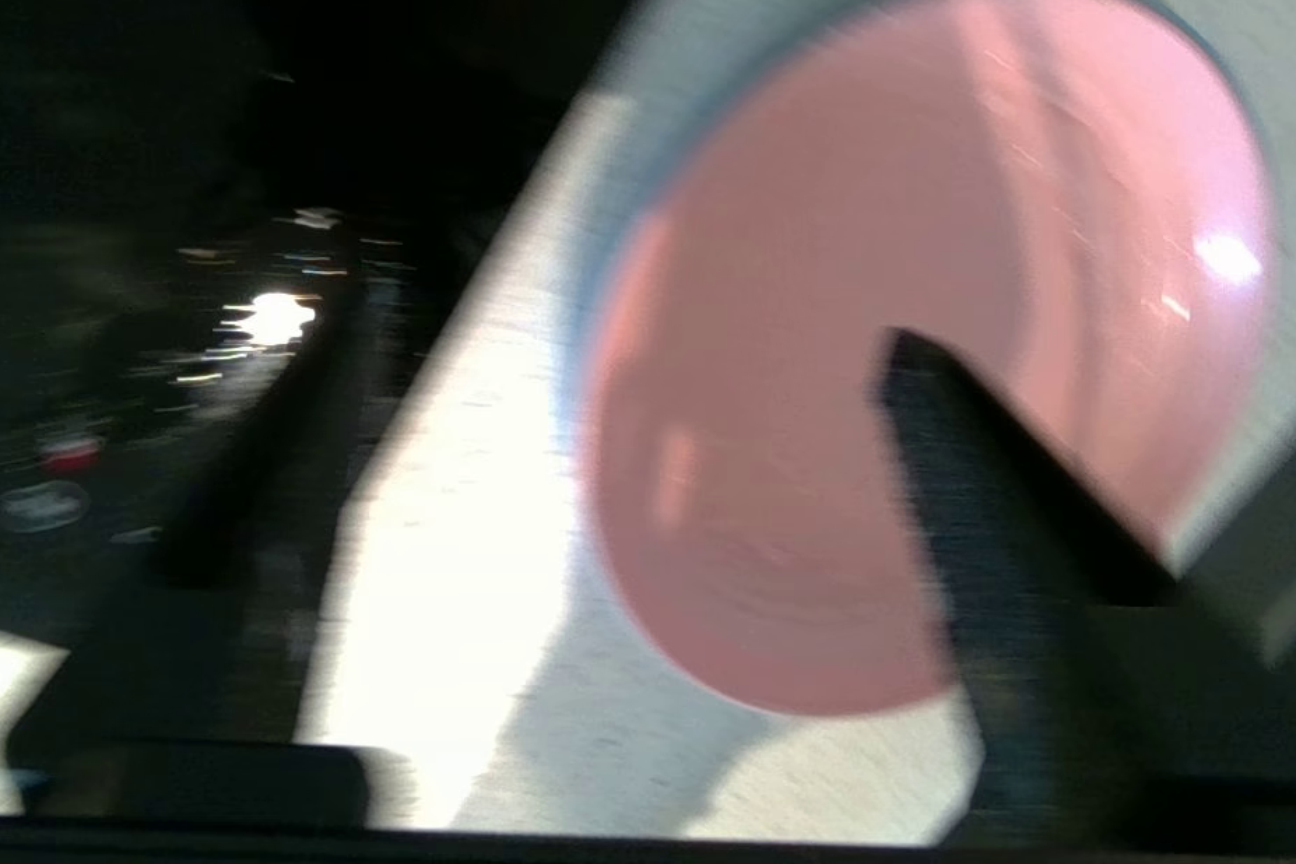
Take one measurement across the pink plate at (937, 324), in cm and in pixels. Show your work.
Physical size ≈ 20.3 cm
Opposite edges: (600, 545), (1247, 122)
Apparent size = √((1247 - 600)² + (545 - 122)²) = 773 px
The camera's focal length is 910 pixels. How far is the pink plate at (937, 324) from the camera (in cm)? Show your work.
Depth = focal length × physical size / apparent size = 910 × 20.3 / 773 = 23.9 cm
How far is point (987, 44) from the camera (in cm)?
22.5
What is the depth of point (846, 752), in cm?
33.6
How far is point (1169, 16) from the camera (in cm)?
24.4
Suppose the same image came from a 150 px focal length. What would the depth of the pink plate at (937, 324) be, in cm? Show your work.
Depth = focal length × physical size / apparent size = 150 × 20.3 / 773 = 3.9 cm
